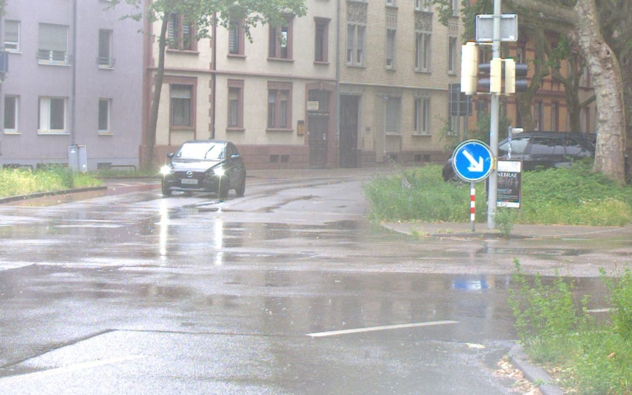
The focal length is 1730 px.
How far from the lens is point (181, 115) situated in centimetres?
7396

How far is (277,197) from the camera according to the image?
27.8 metres

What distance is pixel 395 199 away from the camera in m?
32.7

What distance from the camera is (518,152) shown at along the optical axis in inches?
1088

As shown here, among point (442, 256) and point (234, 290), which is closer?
point (234, 290)

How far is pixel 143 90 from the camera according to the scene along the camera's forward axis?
71885mm

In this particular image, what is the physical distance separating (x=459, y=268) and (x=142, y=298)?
13629 millimetres

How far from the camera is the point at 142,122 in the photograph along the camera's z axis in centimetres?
7190

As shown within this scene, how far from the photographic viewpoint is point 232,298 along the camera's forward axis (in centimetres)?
1509

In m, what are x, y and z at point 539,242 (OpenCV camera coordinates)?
(3.55, 0.71, 27.55)

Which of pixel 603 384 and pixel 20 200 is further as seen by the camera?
pixel 20 200

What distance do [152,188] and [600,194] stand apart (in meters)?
39.5

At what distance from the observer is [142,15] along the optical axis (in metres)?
71.6

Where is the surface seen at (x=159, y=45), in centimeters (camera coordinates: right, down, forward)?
(-661, -637, 7269)

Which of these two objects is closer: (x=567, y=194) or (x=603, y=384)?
(x=603, y=384)

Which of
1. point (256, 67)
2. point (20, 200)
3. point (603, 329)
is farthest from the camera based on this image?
point (256, 67)

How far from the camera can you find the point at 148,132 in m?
72.2

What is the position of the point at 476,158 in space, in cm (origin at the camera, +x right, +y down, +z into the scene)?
(256, -61, 2766)

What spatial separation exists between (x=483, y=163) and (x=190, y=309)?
572 inches

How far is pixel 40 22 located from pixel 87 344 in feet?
182

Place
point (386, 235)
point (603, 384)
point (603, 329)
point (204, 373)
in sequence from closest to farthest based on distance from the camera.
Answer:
1. point (603, 384)
2. point (204, 373)
3. point (603, 329)
4. point (386, 235)

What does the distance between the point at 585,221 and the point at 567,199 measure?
274 centimetres

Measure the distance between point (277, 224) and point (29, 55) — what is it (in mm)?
39512
